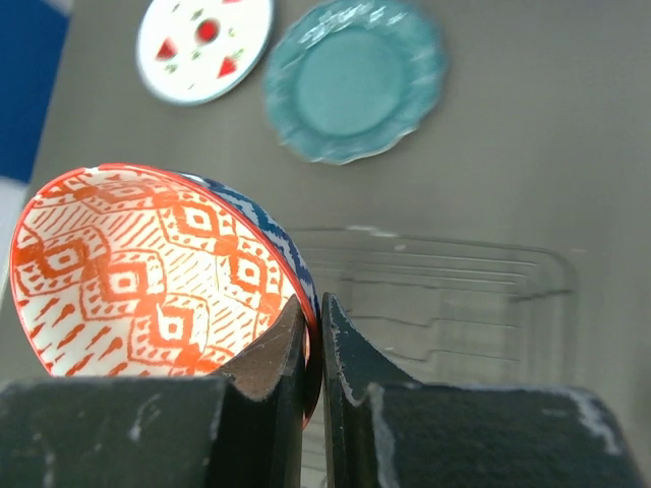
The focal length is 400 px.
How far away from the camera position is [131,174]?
127 millimetres

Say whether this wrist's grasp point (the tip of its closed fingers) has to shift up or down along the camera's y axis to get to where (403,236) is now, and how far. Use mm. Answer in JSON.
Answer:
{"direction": "up", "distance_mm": 32}

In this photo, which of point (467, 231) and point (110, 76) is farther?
point (110, 76)

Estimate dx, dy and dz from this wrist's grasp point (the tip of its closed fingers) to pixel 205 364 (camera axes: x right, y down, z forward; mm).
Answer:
(-49, 31, 25)

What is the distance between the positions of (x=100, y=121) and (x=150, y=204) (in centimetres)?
54.2

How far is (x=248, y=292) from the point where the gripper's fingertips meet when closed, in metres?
0.034

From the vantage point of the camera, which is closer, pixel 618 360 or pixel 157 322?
pixel 157 322

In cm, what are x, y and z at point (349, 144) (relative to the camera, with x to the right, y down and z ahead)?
(2.7, -11.3, 44.0)

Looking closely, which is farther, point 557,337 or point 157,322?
point 557,337

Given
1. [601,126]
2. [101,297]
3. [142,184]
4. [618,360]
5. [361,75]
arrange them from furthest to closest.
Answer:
[361,75]
[601,126]
[618,360]
[101,297]
[142,184]

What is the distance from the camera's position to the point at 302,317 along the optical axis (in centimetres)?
11.6

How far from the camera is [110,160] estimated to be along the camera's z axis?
1.876ft

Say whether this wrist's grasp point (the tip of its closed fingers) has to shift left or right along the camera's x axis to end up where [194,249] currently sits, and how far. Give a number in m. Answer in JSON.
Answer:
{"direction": "left", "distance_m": 0.050}

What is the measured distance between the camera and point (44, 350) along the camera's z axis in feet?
0.516

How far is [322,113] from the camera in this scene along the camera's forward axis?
0.465 meters

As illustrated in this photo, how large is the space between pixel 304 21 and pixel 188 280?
41.5 cm

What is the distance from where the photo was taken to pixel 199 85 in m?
0.525

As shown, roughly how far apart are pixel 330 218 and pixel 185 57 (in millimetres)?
312

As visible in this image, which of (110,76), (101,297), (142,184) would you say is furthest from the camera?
(110,76)

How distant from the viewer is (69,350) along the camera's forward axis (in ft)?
0.530

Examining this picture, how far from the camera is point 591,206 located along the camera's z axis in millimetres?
375

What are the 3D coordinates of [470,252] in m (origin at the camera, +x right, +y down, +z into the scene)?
(0.147, 0.005, 0.404)

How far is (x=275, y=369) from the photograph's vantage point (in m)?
0.079

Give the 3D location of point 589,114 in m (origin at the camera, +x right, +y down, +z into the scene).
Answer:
(0.258, -0.130, 0.385)

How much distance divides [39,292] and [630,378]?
17.33 inches

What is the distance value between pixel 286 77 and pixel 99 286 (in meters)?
0.386

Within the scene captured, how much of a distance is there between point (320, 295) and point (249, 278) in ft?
0.936
